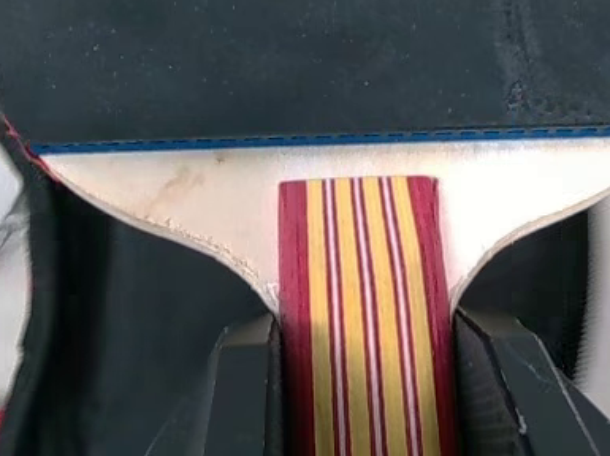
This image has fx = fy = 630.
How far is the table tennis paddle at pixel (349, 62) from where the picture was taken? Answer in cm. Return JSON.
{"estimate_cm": 11.0}

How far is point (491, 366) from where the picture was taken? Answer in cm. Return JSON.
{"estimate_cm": 7.3}

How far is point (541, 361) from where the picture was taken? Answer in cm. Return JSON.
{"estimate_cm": 7.2}

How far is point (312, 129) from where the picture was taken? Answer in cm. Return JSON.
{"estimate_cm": 10.7}

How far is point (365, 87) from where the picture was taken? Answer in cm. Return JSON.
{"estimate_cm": 10.9}

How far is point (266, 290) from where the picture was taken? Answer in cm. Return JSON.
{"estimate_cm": 9.5}

